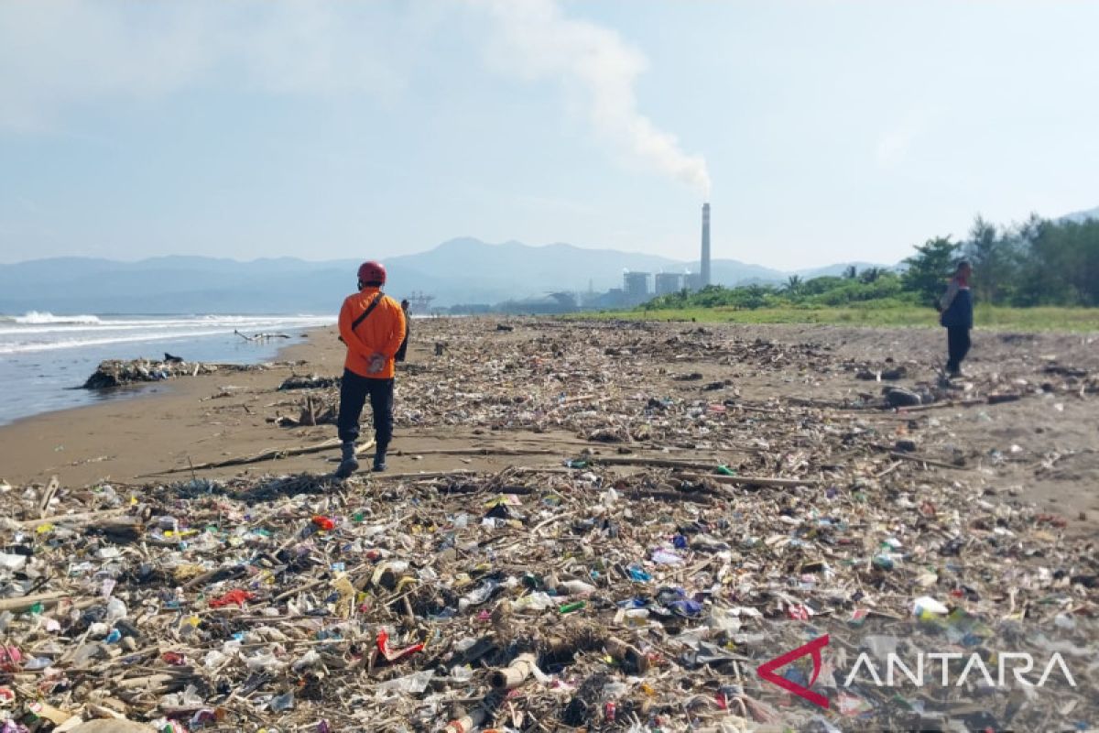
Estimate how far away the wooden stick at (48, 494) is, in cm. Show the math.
Opposite edges: (56, 476), (38, 517)
Physical span ≈ 39.7 cm
Span in the image = √((56 - 38)² + (517 - 476)²) = 45 px
Focal length ≈ 660 px
Depth = focal length · physical span / span in the image = 660 · 39.7 / 45 = 582.3 cm
